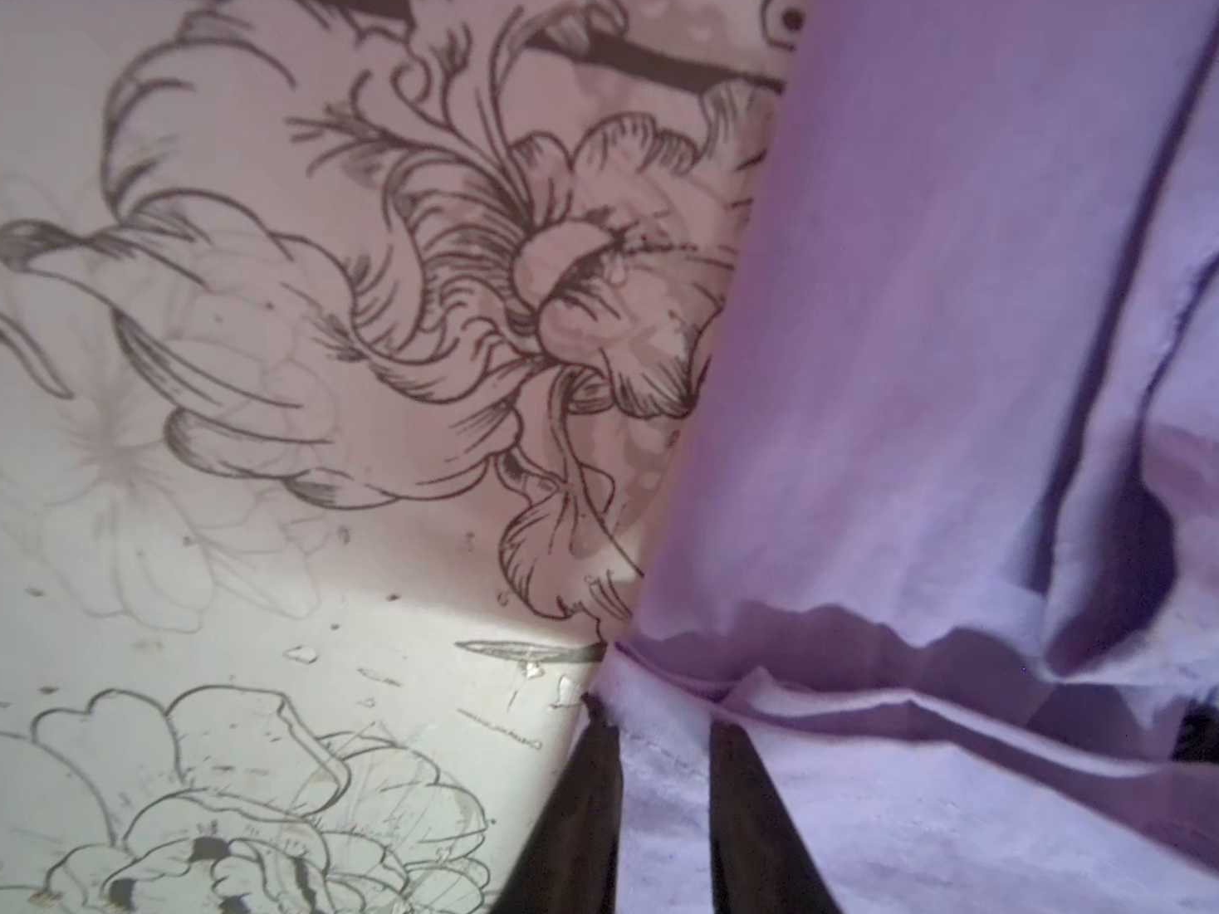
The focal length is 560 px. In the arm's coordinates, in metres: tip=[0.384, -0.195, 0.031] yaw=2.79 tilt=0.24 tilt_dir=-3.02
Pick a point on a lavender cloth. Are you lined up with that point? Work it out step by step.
Lavender cloth: pixel (1051, 505)
Spot straight below the gripper: (660, 714)
Offset right in the image ≈ 0.069 m
Offset up in the image ≈ 0.037 m
Image right, in the arm's axes = (cos(yaw), sin(yaw)) = (cos(2.79), sin(2.79)) = (-0.939, 0.344)
Image up, in the arm's axes = (-sin(yaw), cos(yaw)) = (-0.344, -0.939)
Move = offset right · image right + offset up · image up = 0.069 · (-0.939, 0.344) + 0.037 · (-0.344, -0.939) = (-0.078, -0.011) m
Target = tip + move = (0.384, -0.195) + (-0.078, -0.011) = (0.306, -0.206) m
Distance to move = √((-0.078)² + (-0.011)²) = 0.079 m
Lined up (within 0.02 m)? 0.079 ≥ 0.02, so no
